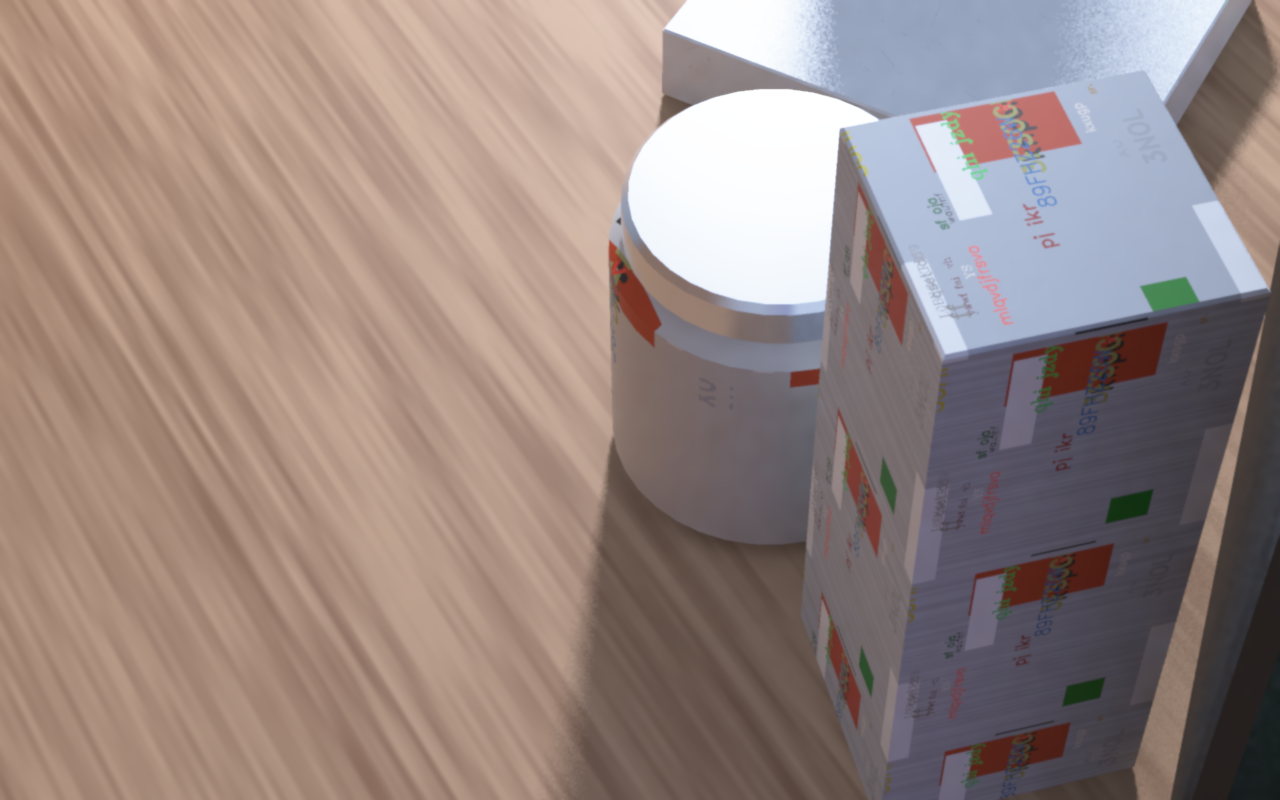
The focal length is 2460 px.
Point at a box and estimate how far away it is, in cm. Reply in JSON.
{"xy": [1016, 432], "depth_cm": 52.1}
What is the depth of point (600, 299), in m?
0.759
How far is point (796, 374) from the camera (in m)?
0.635
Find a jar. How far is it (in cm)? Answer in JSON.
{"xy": [725, 310], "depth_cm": 62.4}
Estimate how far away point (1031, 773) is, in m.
0.640
